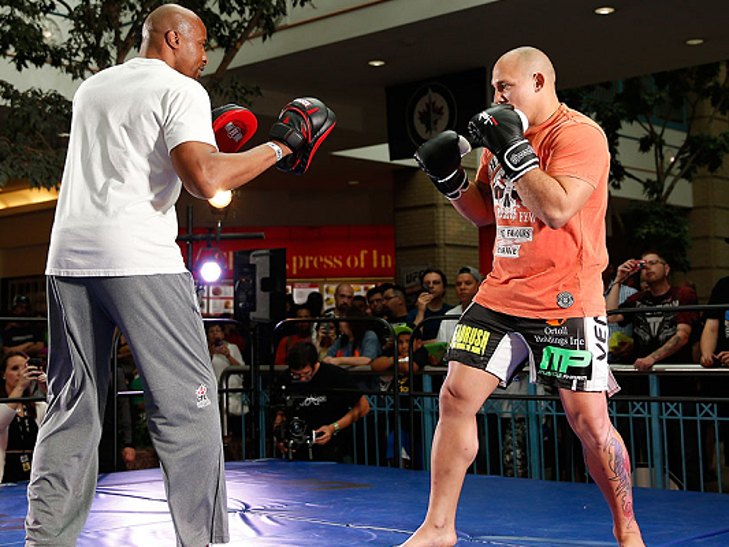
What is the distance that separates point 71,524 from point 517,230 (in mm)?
1607

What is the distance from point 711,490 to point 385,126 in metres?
7.26

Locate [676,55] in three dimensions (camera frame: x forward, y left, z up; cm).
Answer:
(1002, -325, 228)

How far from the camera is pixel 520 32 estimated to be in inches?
354

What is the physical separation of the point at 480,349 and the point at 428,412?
11.1ft

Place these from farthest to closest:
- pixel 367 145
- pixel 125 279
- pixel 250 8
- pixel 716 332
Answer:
pixel 367 145 > pixel 250 8 > pixel 716 332 > pixel 125 279

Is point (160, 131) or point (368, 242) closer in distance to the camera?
point (160, 131)

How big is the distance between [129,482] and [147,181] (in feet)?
9.57

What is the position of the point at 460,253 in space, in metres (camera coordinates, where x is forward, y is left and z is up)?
(14.77, -1.49, 0.31)

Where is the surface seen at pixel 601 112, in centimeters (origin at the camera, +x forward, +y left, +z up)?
(1433, -354, 241)

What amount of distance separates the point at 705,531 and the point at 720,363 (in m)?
2.39

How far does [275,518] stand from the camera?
3.81 metres

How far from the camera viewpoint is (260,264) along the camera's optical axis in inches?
339

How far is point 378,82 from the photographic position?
11002mm

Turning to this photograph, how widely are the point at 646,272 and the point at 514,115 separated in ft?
12.9

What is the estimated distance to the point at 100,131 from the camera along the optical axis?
2.68 metres

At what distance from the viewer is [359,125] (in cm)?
1255

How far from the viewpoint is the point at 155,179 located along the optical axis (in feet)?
8.77

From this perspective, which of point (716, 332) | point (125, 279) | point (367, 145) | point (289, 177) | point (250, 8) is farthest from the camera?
point (289, 177)

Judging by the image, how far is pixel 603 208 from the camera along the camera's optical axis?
9.87 ft

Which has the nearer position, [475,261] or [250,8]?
[250,8]

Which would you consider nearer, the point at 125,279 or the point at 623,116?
the point at 125,279

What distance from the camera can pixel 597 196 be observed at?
300 centimetres
